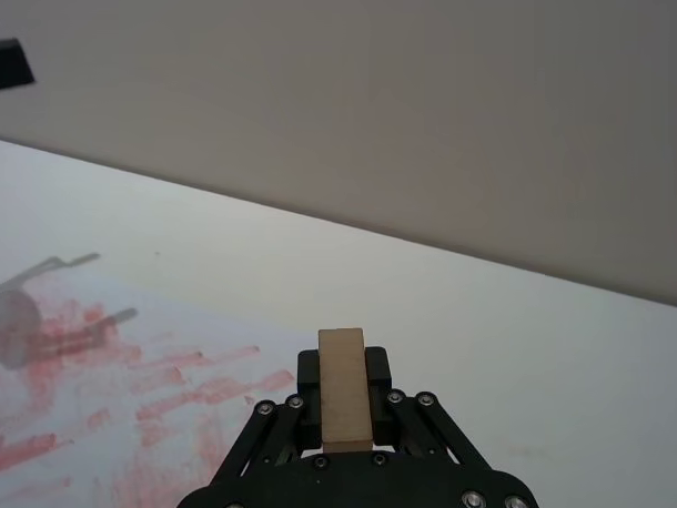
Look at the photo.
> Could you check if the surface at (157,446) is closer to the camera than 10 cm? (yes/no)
no
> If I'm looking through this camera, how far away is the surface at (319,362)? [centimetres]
16
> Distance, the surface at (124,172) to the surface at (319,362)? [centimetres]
42
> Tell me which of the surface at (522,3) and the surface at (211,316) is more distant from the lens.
surface at (211,316)
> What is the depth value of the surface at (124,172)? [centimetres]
49
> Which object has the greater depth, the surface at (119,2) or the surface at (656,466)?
surface at (119,2)
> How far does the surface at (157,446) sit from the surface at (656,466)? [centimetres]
30
